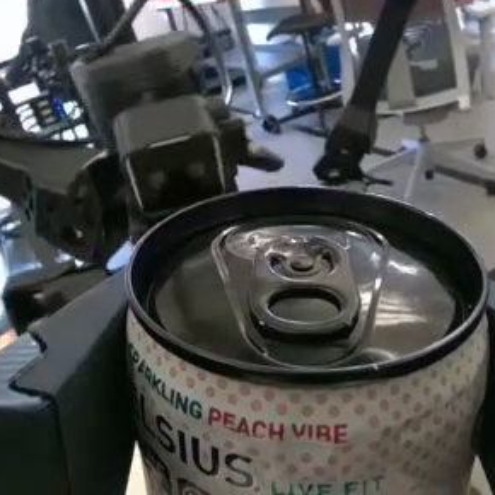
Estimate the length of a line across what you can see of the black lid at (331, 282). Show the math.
Real size ≈ 5.6 cm
Edges: (130, 274), (483, 288)
Size in the image = √((483 - 130)² + (288 - 274)²) = 353 px
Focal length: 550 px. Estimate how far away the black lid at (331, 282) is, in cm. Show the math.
Depth = focal length × real size / size in the image = 550 × 5.6 / 353 = 8.7 cm
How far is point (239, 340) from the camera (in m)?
0.078
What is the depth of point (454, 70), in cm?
216.8
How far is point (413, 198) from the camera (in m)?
2.621
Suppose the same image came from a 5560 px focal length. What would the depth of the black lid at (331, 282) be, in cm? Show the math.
Depth = focal length × real size / size in the image = 5560 × 5.6 / 353 = 88.2 cm
